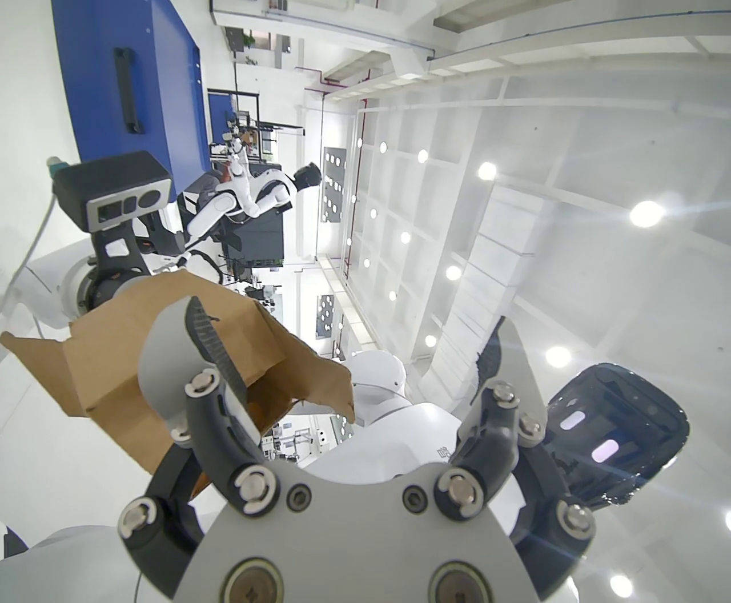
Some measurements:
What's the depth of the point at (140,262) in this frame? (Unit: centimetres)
25.1

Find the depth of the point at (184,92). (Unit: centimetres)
71.7

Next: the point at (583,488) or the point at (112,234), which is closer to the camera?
point at (112,234)

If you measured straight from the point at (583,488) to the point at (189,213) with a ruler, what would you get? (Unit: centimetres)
272.7

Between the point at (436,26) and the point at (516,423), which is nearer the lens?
point at (516,423)

